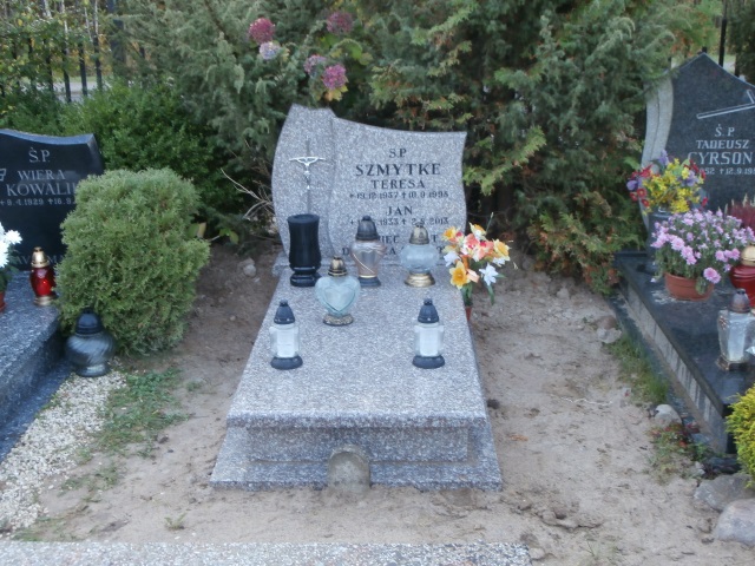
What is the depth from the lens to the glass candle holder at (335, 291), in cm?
312.8
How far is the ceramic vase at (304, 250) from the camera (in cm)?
349.3
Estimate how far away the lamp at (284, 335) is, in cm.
278.9
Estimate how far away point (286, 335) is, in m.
2.735
